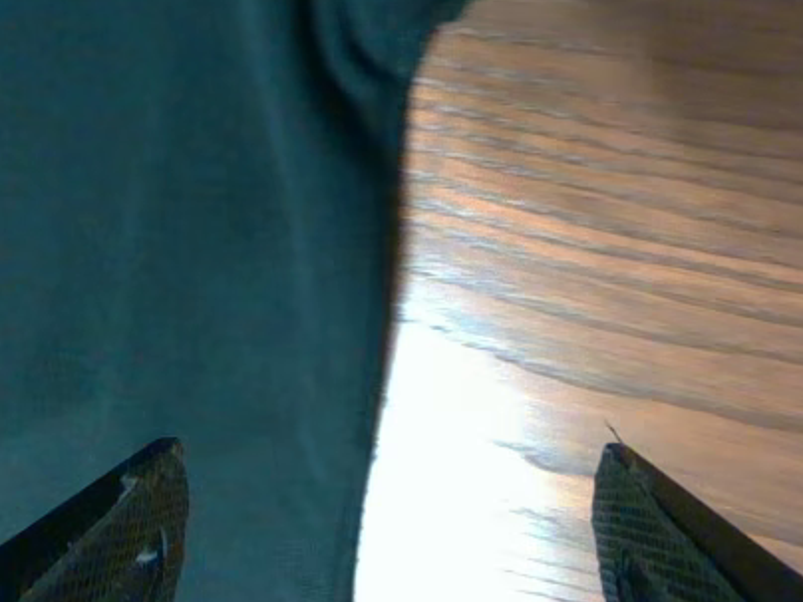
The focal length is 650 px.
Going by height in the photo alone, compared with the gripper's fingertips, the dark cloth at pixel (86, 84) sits higher.
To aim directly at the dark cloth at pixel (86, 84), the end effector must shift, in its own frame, up.
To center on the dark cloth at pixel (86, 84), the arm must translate left.
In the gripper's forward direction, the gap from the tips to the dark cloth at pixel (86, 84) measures 0.115 metres.
